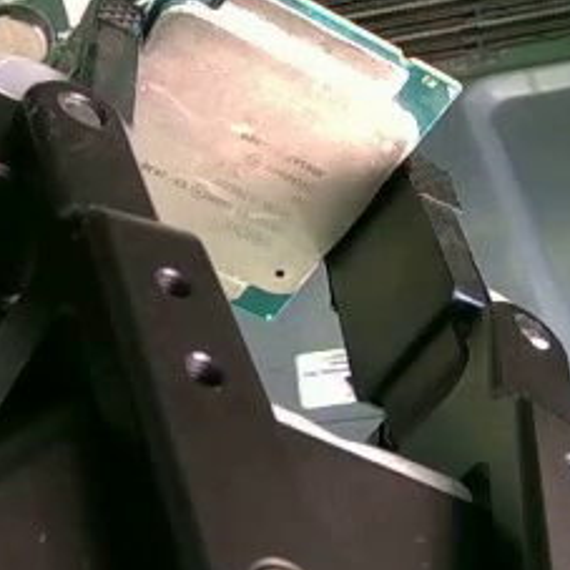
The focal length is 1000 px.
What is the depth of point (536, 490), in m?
0.089
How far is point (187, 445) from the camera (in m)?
0.073
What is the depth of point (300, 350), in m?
0.230
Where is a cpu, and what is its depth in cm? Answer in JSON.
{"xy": [282, 136], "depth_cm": 14.9}
